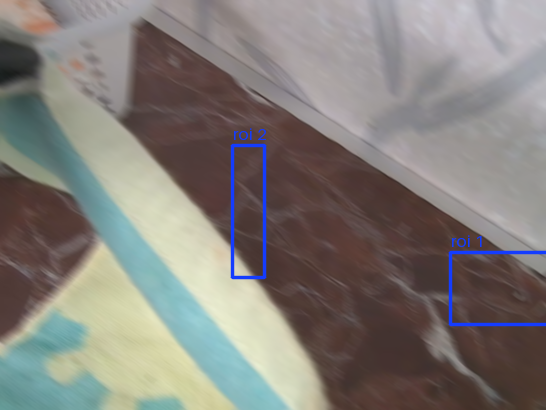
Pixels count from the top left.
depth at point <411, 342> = 11.6in.
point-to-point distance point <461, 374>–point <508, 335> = 2.0in.
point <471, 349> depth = 11.5in.
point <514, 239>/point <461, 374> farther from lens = Point <514, 239>.
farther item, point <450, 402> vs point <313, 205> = Point <313, 205>.
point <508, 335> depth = 11.8in.
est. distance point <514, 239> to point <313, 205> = 7.1in.
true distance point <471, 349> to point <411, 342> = 1.8in.
